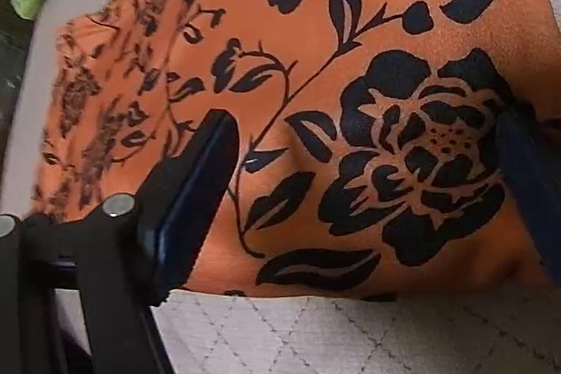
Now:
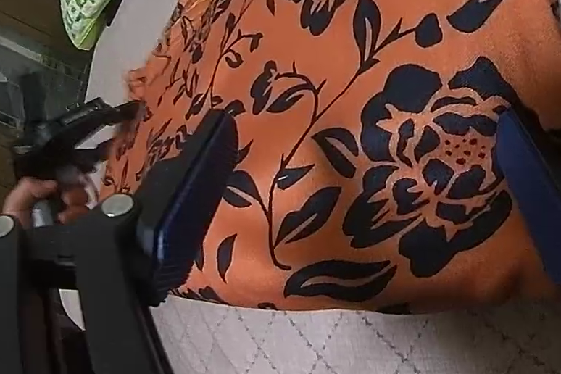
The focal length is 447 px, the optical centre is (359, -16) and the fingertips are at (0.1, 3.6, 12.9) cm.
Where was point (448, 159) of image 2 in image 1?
[432, 147]
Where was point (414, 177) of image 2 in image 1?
[395, 164]
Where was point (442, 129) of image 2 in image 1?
[429, 117]
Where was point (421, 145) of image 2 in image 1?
[406, 132]
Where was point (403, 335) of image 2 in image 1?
[376, 320]
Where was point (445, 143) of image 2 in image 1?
[430, 131]
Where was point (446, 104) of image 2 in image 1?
[434, 92]
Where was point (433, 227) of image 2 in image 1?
[419, 216]
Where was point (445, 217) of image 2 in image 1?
[431, 205]
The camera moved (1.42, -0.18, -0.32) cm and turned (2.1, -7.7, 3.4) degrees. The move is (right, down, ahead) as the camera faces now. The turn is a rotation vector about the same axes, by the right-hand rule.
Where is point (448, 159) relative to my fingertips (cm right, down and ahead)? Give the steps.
In image 1: (432, 147)
Lens distortion: large, but it mostly cancels out here
With the camera's turn undone = (432, 147) rotated by (-2.1, 7.7, -3.4) degrees = (508, 165)
Parallax in x = 508 − 448 = 60 px
Pixels from centre = 508 − 359 = 149 px
Depth = (focal length × move right − pixels from centre × move ahead) ÷ parallax = (447 × 1.42 − 149 × (-0.32)) ÷ 60 = (634.74 − (-47.68)) ÷ 60 = 682.42 ÷ 60 = 11.4 cm
Right of the camera ≈ 2.4 cm
Down from the camera ≈ 4.8 cm
From the fingertips = (right, down, depth) − fingertips = (2.4, 4.8, 11.4) − (0.1, 3.6, 12.9) = (2.3, 1.2, -1.5) cm
Is that point where the fingertips would close? maybe
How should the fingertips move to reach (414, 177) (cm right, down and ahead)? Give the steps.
In image 1: (395, 164)
Lens distortion: large, but it mostly cancels out here
With the camera's turn undone = (395, 164) rotated by (-2.1, 7.7, -3.4) degrees = (469, 183)
Parallax in x = 469 − 414 = 55 px
Pixels from centre = 469 − 359 = 110 px
Depth = (focal length × move right − pixels from centre × move ahead) ÷ parallax = (447 × 1.42 − 110 × (-0.32)) ÷ 55 = (634.74 − (-35.2)) ÷ 55 = 669.94 ÷ 55 = 12.2 cm
Right of the camera ≈ 1.6 cm
Down from the camera ≈ 5.6 cm
From the fingertips = (right, down, depth) − fingertips = (1.6, 5.6, 12.2) − (0.1, 3.6, 12.9) = (1.5, 2.0, -0.7) cm
Is that point where the fingertips would close? maybe
